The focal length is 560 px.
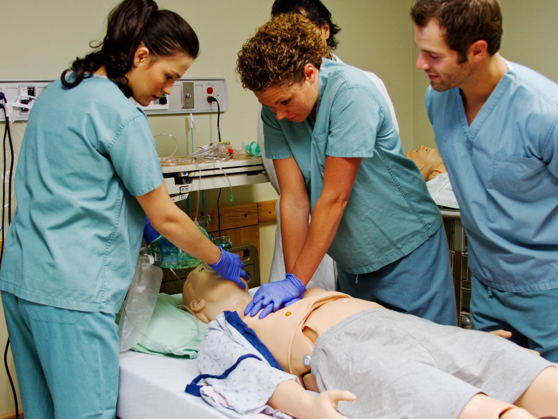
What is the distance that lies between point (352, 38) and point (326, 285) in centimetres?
166

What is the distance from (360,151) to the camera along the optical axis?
4.78 ft

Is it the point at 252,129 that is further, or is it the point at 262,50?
the point at 252,129

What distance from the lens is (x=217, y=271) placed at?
5.70 ft

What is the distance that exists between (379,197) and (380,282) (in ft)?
0.90

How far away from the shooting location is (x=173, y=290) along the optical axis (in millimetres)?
2417

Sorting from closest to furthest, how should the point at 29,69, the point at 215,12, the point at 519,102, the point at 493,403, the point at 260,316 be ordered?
the point at 493,403
the point at 519,102
the point at 260,316
the point at 29,69
the point at 215,12

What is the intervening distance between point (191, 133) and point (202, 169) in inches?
24.9

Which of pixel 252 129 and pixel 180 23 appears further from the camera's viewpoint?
pixel 252 129

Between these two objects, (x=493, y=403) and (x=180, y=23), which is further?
(x=180, y=23)

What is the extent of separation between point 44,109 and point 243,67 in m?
0.52

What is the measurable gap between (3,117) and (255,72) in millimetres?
1363

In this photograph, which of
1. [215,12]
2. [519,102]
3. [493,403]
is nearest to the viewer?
[493,403]

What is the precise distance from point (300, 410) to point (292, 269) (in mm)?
520

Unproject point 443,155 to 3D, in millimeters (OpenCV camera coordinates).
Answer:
(442, -144, 1502)

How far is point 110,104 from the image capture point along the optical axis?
135 cm

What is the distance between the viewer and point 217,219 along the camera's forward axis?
288 cm

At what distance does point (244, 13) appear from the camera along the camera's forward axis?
114 inches

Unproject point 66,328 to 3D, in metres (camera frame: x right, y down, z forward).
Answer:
(-0.53, 0.30, 1.38)

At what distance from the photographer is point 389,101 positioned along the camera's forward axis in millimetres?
2383

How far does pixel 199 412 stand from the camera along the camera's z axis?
1.36 metres

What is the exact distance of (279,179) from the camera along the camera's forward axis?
70.1 inches

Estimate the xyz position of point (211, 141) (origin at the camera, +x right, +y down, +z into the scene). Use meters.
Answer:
(-0.35, -0.36, 2.89)
